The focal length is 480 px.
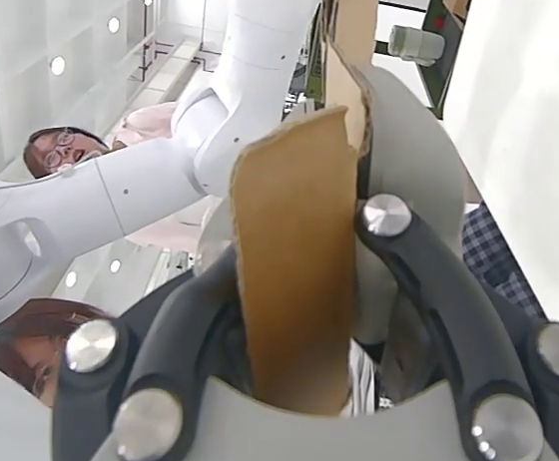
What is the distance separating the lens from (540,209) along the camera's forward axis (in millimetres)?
397

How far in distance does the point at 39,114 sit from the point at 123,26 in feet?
6.006

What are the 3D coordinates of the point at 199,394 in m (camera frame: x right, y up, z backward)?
(-0.011, -0.022, -0.074)

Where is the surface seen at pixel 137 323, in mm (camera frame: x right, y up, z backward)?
(-24, -15, -89)

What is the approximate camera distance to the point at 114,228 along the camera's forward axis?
1.762 feet

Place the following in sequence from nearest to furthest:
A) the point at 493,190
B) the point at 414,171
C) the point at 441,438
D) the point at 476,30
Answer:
1. the point at 441,438
2. the point at 414,171
3. the point at 493,190
4. the point at 476,30

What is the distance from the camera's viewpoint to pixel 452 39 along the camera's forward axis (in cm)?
107.8

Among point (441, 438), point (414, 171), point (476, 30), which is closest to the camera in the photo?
point (441, 438)

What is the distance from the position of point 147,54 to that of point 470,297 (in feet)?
24.238

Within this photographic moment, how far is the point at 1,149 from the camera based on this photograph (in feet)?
16.741

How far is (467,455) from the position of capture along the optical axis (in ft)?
0.208

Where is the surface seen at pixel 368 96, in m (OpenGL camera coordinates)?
(0.021, 0.032, -0.111)

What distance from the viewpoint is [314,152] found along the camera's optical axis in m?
0.086

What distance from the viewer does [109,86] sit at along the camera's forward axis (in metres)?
6.445

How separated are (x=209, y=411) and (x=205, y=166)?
1.501 feet

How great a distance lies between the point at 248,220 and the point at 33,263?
49.7 centimetres

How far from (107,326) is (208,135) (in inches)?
17.41

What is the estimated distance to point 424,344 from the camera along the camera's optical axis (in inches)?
3.32

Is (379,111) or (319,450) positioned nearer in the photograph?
(319,450)

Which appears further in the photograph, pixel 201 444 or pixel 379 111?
pixel 379 111

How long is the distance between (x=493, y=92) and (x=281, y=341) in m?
0.487

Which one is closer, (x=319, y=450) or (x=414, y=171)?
(x=319, y=450)

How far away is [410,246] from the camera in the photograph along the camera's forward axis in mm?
87
